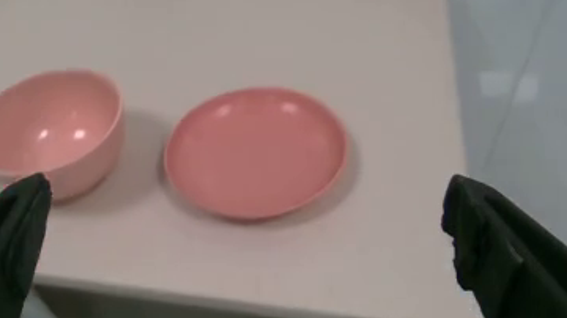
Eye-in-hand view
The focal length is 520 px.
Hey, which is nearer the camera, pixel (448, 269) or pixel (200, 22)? pixel (448, 269)
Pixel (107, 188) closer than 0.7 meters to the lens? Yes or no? yes
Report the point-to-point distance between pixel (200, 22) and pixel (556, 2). 0.535 meters
